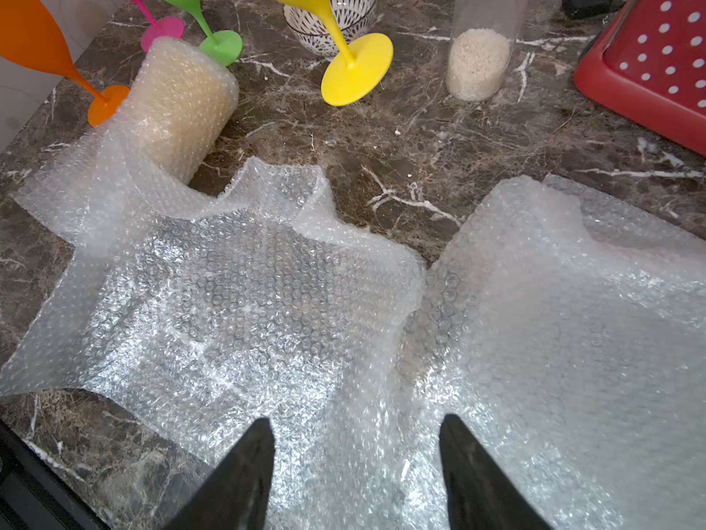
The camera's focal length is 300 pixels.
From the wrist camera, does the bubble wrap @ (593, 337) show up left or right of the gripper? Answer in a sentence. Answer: With the gripper as reference, the bubble wrap @ (593, 337) sits to the right.
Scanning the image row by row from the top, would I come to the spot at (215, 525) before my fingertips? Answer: No.
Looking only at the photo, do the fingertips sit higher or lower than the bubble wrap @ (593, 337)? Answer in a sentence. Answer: In the photo, the fingertips appear lower than the bubble wrap @ (593, 337).
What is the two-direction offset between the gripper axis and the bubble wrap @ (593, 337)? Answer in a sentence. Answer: To center the bubble wrap @ (593, 337) on the tool axis, the gripper moves 20.0 centimetres to the right and 7.7 centimetres down.
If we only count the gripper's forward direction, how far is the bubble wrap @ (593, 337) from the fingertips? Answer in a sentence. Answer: Only counting the approach direction, the bubble wrap @ (593, 337) is forward of the fingertip plane by 13.8 centimetres.
